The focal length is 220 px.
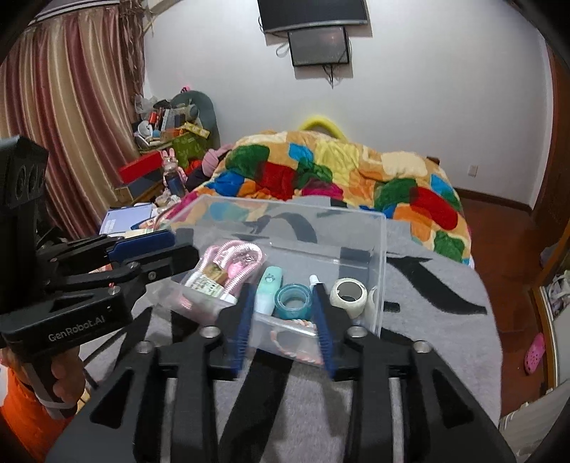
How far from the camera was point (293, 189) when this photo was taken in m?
0.736

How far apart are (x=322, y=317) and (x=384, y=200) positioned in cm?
62.7

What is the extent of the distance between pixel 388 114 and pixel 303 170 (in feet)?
3.575

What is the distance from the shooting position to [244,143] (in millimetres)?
780

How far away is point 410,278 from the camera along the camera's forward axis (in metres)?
0.238

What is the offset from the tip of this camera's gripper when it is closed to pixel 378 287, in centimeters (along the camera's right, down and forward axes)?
(7.4, 0.2, 2.4)

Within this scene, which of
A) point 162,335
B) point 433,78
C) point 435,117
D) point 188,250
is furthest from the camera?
point 435,117

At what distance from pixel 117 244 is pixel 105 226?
879 millimetres

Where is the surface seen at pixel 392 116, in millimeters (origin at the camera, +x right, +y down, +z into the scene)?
(808, -868, 1269)

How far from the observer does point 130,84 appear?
132.0 cm

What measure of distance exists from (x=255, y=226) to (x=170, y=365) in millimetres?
260

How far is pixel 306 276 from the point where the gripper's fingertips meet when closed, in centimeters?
14.1

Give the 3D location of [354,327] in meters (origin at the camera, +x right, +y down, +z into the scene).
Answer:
(0.030, 0.037, 0.080)

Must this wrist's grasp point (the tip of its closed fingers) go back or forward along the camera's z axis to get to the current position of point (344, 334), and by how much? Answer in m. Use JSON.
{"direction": "back", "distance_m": 0.052}

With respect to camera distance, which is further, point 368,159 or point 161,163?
point 161,163

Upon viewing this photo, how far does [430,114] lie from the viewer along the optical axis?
44.36 inches

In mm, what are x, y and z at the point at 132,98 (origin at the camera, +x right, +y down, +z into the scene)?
(-1381, -1292, 1407)

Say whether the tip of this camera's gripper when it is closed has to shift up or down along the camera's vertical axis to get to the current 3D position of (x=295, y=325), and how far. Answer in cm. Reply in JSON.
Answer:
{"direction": "down", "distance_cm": 2.3}

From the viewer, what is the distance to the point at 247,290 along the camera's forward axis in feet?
0.372

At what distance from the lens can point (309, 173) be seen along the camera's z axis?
0.745m

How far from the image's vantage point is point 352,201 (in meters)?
0.677

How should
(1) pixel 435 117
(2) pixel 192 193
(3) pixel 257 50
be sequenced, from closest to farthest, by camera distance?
(2) pixel 192 193
(1) pixel 435 117
(3) pixel 257 50

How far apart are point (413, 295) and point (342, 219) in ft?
0.412

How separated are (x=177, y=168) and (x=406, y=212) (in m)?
1.158

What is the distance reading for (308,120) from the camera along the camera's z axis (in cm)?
149.7

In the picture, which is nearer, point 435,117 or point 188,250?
point 188,250

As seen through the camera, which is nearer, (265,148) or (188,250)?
(188,250)
